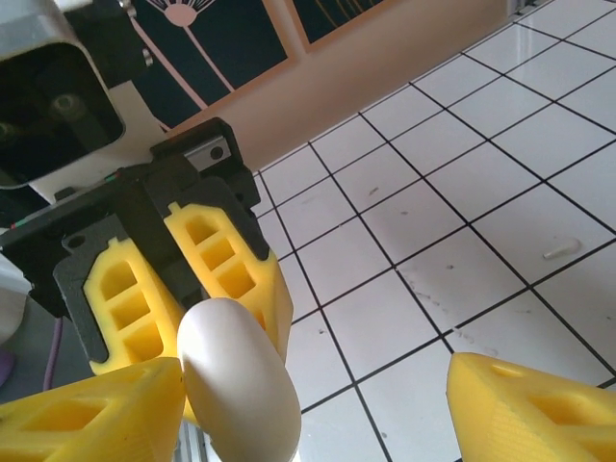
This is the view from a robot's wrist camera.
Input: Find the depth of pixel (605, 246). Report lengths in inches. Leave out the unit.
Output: 14.6
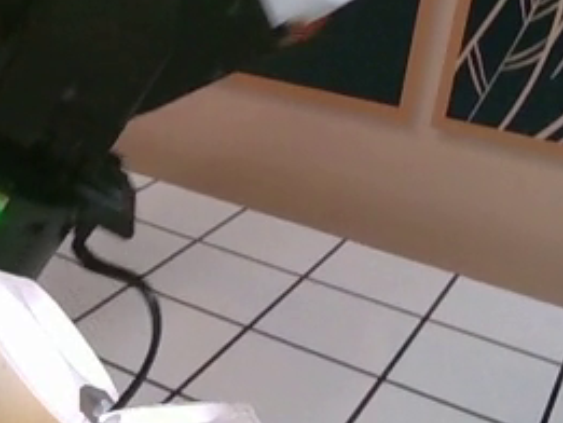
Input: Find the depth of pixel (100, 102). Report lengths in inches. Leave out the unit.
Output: 8.3
